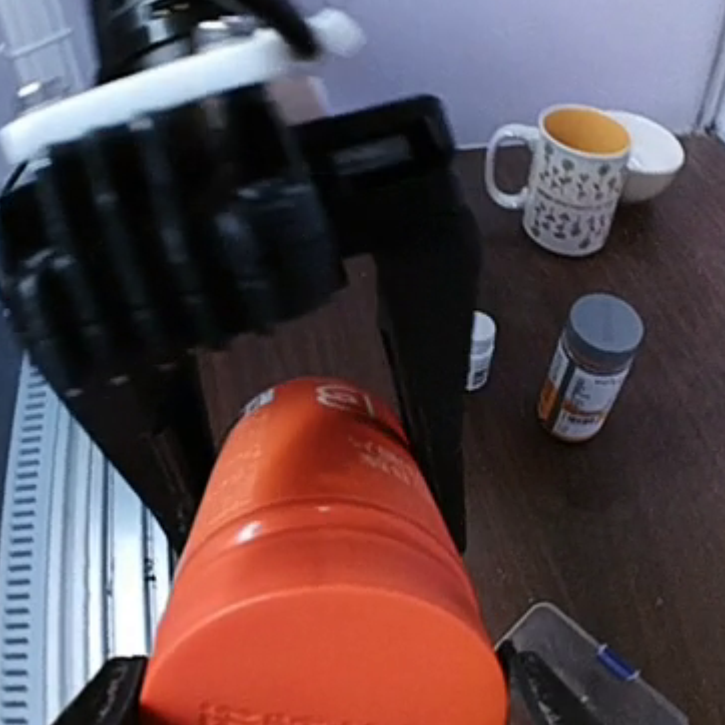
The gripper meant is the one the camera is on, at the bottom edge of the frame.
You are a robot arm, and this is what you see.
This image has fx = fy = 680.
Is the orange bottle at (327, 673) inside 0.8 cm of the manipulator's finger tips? no
